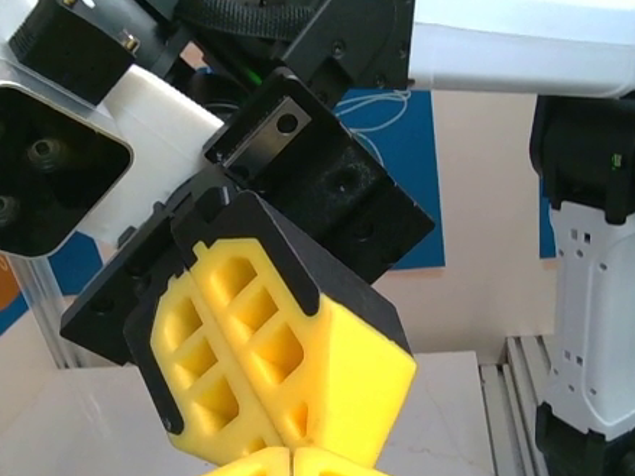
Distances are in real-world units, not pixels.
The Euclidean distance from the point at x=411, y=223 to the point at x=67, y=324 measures 4.2 inches.
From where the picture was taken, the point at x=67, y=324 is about 6.3 inches away.
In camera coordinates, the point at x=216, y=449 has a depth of 4.7 inches.
